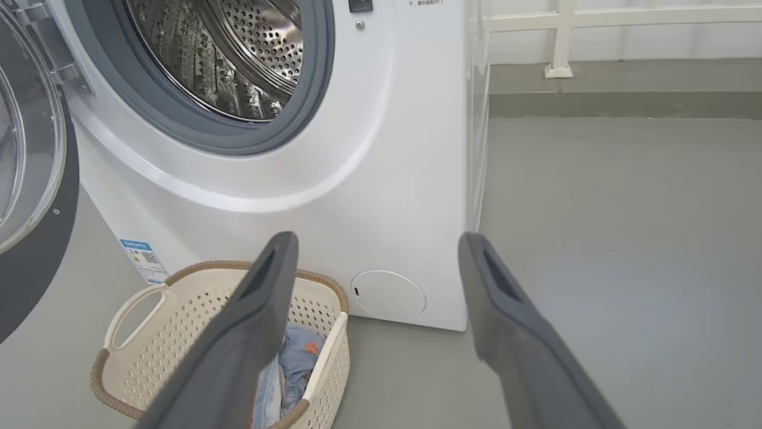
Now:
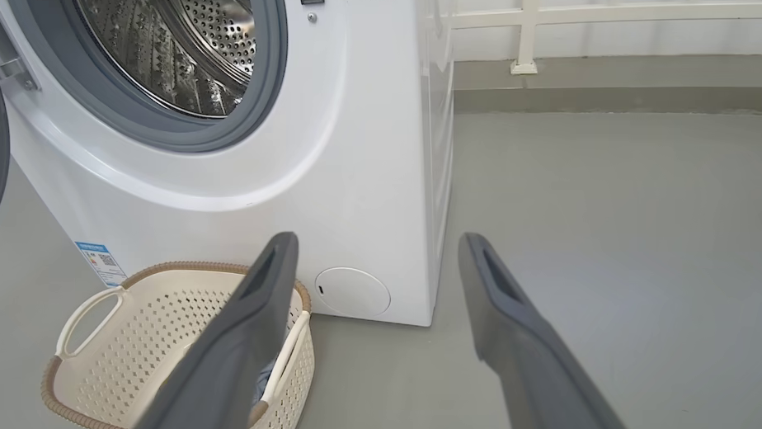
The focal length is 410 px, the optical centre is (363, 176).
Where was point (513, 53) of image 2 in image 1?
[547, 56]
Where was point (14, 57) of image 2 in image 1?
[70, 62]
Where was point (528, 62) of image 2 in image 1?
[563, 65]
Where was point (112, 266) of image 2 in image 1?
[154, 264]
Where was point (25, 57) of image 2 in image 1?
[81, 62]
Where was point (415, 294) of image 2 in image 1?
[450, 298]
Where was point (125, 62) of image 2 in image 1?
[171, 67]
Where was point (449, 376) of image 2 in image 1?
[486, 382]
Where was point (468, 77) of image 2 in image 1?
[502, 81]
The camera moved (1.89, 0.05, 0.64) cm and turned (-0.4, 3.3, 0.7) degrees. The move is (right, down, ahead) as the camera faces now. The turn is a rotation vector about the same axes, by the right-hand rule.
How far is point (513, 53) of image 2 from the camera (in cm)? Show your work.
In image 1: (547, 56)
Lens distortion: small
Without the rotation = (547, 56) rotated by (0.4, -3.3, -0.7) degrees = (518, 54)
Parallax in x = 518 − 513 = 5 px, too small to triangulate
Depth by eye ≈ 114.1 cm
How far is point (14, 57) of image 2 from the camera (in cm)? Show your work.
In image 1: (70, 62)
Lens distortion: too large to triangulate
Depth by eye ≈ 45.7 cm
